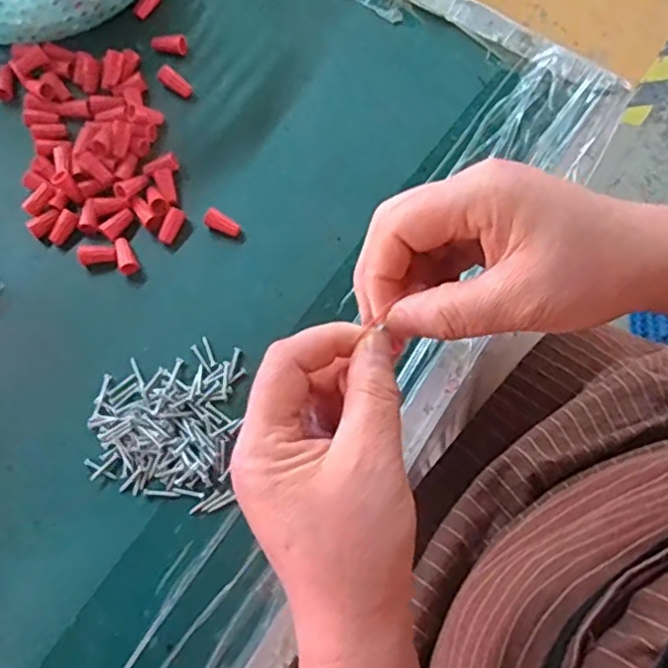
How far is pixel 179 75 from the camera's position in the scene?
446 mm

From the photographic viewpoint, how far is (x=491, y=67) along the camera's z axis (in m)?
0.439

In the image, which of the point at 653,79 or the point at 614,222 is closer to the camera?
the point at 614,222

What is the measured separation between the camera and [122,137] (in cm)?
42.5

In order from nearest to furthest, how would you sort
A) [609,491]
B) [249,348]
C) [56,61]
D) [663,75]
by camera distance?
1. [609,491]
2. [249,348]
3. [56,61]
4. [663,75]

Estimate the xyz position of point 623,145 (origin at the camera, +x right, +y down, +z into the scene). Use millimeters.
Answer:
(574, -374, 1289)

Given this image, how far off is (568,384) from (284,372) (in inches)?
11.10

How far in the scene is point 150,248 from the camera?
419 millimetres

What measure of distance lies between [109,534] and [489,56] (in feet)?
1.276

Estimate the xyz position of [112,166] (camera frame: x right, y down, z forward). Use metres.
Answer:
(-0.145, -0.110, 0.426)

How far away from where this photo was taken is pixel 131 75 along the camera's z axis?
0.444 metres

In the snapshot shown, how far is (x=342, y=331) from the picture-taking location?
10.53 inches

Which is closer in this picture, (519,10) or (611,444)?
(611,444)

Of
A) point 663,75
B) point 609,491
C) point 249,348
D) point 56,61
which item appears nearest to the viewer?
point 609,491

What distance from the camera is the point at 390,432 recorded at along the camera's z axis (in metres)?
0.247

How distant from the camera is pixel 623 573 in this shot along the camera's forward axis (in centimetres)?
27.7

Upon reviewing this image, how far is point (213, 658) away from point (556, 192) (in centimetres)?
30.4

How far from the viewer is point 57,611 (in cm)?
37.2

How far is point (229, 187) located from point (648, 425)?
0.313 meters

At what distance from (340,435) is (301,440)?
0.016 m

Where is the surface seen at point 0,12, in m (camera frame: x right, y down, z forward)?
(-0.208, -0.201, 0.406)

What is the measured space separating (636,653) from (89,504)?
11.49 inches

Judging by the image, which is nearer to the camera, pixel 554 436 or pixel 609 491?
pixel 609 491
